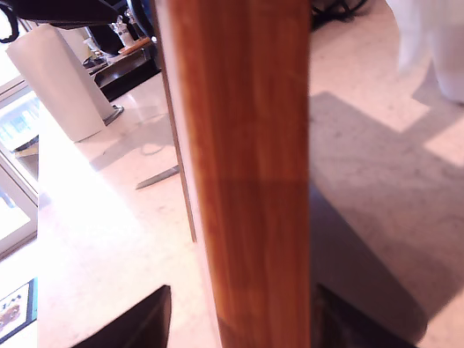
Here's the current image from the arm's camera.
Q: Quick one: is the paper towel roll at (40, 55) under 0.3 metres wide? True or false?
A: true
Q: So how far away from us is the paper towel roll at (40, 55) in this picture, in m?
A: 0.772
